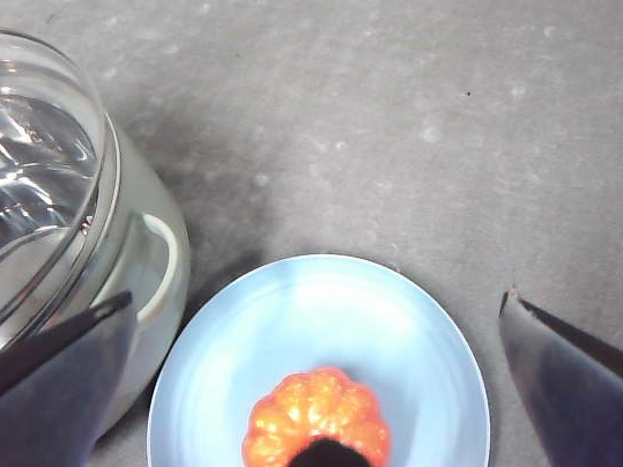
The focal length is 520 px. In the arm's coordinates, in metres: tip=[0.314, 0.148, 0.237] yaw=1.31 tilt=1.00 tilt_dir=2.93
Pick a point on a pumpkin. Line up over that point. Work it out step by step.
Pumpkin: pixel (319, 404)
Spot straight below the gripper: (341, 445)
Gap right in the image ≈ -0.011 m
Gap up in the image ≈ 0.020 m
Image right, in the arm's axes = (cos(yaw), sin(yaw)) = (cos(1.31), sin(1.31)) = (0.258, 0.966)
Image up, in the arm's axes = (-sin(yaw), cos(yaw)) = (-0.966, 0.258)
Move = gap right × image right + gap up × image up = -0.011 × (0.258, 0.966) + 0.020 × (-0.966, 0.258) = (-0.022, -0.005) m
New position = tip + move = (0.314, 0.148) + (-0.022, -0.005) = (0.292, 0.143) m
Length of the move = √((-0.022)² + (-0.005)²) = 0.023 m
Lined up before the move (within 0.02 m)? 0.023 ≥ 0.02, so no
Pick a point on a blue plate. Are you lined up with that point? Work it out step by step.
Blue plate: pixel (302, 313)
Spot straight below the gripper: (341, 445)
Gap right in the image ≈ -0.027 m
Gap up in the image ≈ 0.094 m
Image right, in the arm's axes = (cos(yaw), sin(yaw)) = (cos(1.31), sin(1.31)) = (0.258, 0.966)
Image up, in the arm's axes = (-sin(yaw), cos(yaw)) = (-0.966, 0.258)
Move = gap right × image right + gap up × image up = -0.027 × (0.258, 0.966) + 0.094 × (-0.966, 0.258) = (-0.098, -0.002) m
New position = tip + move = (0.314, 0.148) + (-0.098, -0.002) = (0.216, 0.146) m
Length of the move = √((-0.098)² + (-0.002)²) = 0.098 m
Lined up (within 0.02 m)? 0.098 ≥ 0.02, so no
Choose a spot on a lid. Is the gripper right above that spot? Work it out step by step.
Lid: pixel (27, 160)
Spot straight below the gripper: (341, 445)
Gap right in the image ≈ -0.218 m
Gap up in the image ≈ 0.185 m
Image right, in the arm's axes = (cos(yaw), sin(yaw)) = (cos(1.31), sin(1.31)) = (0.258, 0.966)
Image up, in the arm's axes = (-sin(yaw), cos(yaw)) = (-0.966, 0.258)
Move = gap right × image right + gap up × image up = -0.218 × (0.258, 0.966) + 0.185 × (-0.966, 0.258) = (-0.235, -0.163) m
New position = tip + move = (0.314, 0.148) + (-0.235, -0.163) = (0.079, -0.015) m
Length of the move = √((-0.235)² + (-0.163)²) = 0.286 m
Lined up (within 0.02 m)? 0.286 ≥ 0.02, so no
